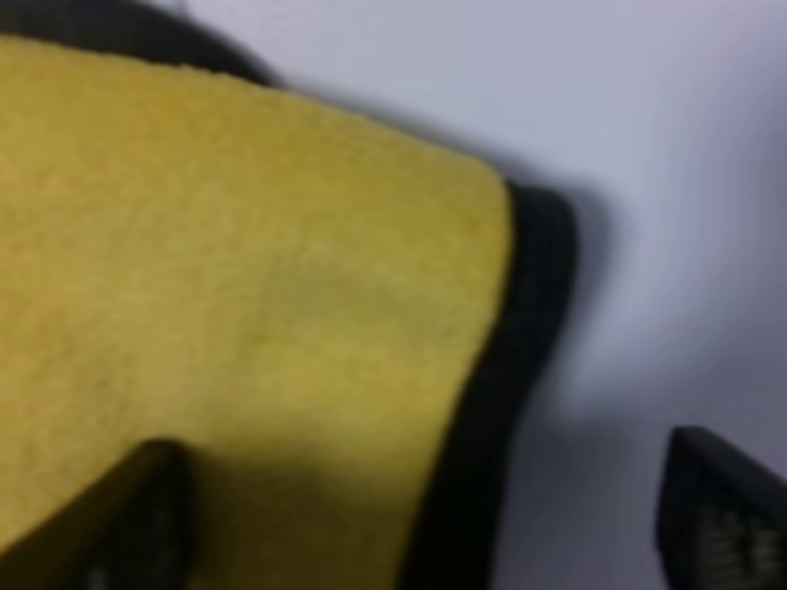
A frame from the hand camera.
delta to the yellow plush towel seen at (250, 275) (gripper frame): left by 2.3 centimeters / up by 4.0 centimeters / back by 0.9 centimeters
